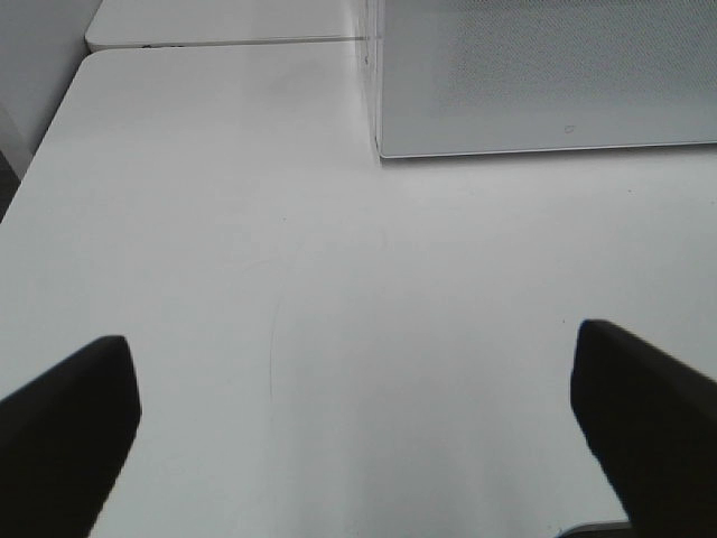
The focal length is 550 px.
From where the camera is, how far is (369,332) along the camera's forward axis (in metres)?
0.420

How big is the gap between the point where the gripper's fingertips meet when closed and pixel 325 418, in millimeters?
269

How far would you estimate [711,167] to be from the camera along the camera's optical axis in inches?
20.97

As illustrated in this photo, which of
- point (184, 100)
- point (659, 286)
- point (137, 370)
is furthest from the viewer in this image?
point (184, 100)

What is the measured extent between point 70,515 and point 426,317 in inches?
13.73

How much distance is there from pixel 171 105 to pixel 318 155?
0.195 metres

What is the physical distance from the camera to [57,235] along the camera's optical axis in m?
0.498

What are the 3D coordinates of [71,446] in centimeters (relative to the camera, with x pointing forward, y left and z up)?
(9.6, 4.9, -3.5)

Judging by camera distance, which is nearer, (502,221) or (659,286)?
(659,286)

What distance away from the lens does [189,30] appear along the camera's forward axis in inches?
29.39

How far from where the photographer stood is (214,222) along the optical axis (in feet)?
1.654

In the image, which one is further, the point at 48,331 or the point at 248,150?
the point at 248,150

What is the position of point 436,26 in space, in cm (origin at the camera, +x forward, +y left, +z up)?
(44.1, -6.3, 17.3)

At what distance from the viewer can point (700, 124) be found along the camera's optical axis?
0.531 metres

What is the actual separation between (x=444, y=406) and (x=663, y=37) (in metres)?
0.352

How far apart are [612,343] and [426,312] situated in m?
0.327

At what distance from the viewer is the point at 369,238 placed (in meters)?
0.486

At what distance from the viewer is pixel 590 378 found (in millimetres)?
115

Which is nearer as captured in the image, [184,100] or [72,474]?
[72,474]

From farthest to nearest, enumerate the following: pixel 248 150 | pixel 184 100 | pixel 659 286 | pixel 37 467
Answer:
pixel 184 100, pixel 248 150, pixel 659 286, pixel 37 467

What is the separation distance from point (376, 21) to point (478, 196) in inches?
7.07

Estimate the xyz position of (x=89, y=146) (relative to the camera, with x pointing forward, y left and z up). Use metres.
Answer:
(0.585, 0.281, 0.103)

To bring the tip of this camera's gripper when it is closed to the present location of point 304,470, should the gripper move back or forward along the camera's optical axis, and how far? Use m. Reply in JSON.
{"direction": "forward", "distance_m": 0.231}

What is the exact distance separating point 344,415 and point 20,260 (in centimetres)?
31.5

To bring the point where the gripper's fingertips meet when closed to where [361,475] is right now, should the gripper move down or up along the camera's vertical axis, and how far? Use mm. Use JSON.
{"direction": "down", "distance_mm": 113}

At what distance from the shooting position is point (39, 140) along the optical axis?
2.036 feet

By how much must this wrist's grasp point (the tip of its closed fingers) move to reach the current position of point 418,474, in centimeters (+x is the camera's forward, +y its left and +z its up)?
(22.8, -3.9, -11.3)
